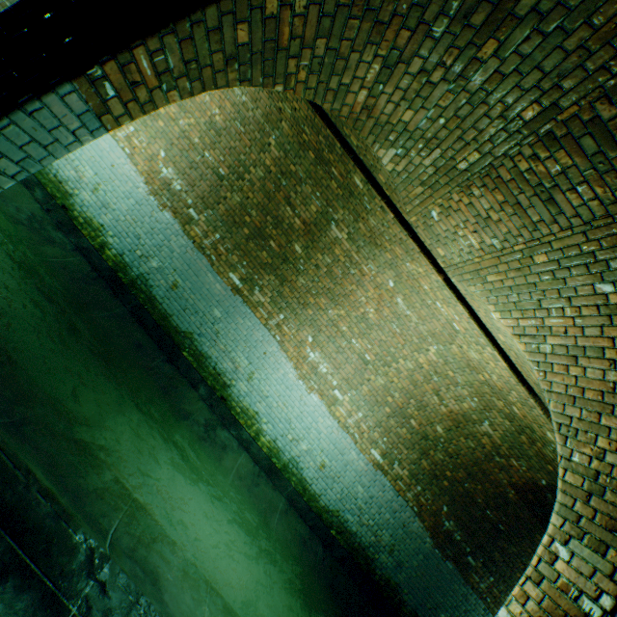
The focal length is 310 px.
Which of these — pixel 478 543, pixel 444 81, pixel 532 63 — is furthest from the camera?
pixel 478 543

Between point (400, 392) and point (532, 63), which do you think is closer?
point (532, 63)

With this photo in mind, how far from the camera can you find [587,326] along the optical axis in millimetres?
2779

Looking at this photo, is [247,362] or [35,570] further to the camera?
[247,362]

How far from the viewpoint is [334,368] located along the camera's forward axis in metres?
6.84

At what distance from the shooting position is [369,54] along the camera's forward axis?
2.30 metres

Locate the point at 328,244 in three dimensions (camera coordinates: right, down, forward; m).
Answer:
(0.40, -1.29, 6.19)

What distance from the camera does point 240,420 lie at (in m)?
6.53

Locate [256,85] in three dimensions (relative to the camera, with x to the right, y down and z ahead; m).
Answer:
(-0.41, -1.77, 2.45)

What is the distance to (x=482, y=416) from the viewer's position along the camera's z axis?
6.18 meters

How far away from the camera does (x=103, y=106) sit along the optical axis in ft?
6.29

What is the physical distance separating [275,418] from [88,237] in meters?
5.35

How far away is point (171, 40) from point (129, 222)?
17.8ft

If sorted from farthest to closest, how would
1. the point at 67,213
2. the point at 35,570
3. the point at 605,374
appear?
the point at 67,213 > the point at 605,374 > the point at 35,570

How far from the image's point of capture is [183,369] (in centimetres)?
630

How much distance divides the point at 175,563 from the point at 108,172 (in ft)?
22.6

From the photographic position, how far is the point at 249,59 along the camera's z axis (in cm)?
219

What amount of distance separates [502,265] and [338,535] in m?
6.51

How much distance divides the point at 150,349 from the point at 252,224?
3.24m

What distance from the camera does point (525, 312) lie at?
3.39 m

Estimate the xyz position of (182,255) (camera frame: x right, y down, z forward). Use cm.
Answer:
(-265, -111, 651)

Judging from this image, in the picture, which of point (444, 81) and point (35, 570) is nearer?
point (35, 570)

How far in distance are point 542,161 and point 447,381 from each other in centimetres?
467
